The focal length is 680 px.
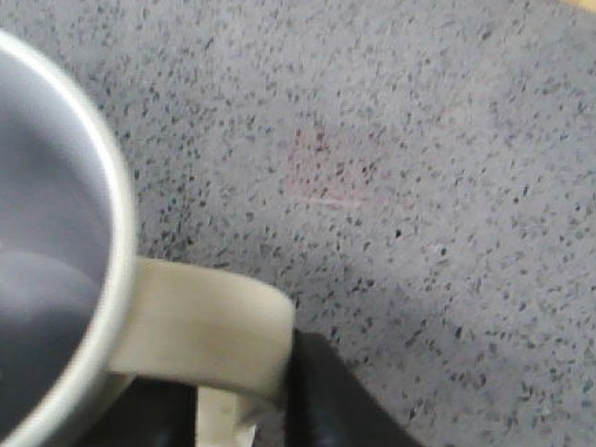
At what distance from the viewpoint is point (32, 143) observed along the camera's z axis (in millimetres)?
129

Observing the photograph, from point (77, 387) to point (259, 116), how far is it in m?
0.154

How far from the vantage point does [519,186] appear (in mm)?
230

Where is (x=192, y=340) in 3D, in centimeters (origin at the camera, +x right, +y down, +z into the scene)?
(-1.4, 1.6, 9.0)

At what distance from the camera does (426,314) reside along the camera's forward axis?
8.05 inches

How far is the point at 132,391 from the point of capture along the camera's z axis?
0.089 meters

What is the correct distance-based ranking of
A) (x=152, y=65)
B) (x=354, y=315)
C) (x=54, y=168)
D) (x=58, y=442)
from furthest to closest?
(x=152, y=65), (x=354, y=315), (x=54, y=168), (x=58, y=442)

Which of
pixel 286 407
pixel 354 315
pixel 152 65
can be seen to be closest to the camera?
pixel 286 407

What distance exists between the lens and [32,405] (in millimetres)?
165

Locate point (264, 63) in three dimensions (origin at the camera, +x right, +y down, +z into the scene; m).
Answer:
(-0.011, -0.055, 0.234)

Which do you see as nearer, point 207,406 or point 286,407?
point 286,407

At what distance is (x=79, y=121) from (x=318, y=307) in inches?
4.27

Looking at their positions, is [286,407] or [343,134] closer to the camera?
[286,407]

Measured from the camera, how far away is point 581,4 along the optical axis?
26.8 centimetres

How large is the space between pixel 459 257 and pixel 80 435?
6.10 inches

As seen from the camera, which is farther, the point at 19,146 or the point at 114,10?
the point at 114,10

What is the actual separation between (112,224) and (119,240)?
0.013 meters

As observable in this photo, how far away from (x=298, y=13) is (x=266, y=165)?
66mm

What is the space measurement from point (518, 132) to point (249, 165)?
9.4cm

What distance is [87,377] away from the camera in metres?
0.082

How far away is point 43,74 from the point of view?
0.108 metres

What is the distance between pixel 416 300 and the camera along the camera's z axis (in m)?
0.206

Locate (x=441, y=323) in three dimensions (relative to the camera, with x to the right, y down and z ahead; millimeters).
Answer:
(42, 29, 204)
